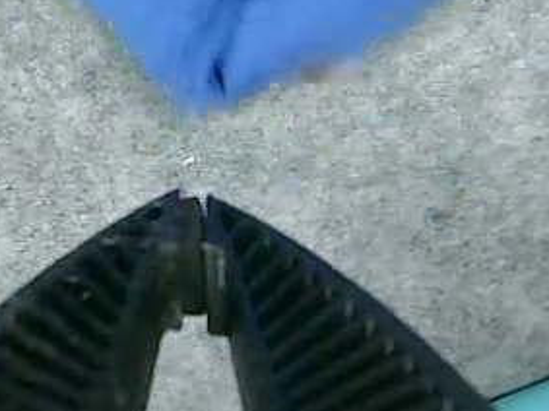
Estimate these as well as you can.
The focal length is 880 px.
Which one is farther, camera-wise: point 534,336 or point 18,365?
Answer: Point 534,336
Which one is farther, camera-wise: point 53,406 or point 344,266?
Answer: Point 344,266
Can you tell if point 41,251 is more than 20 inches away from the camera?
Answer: No
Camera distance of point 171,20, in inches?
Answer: 8.4 inches
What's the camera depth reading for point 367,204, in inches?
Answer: 9.5 inches
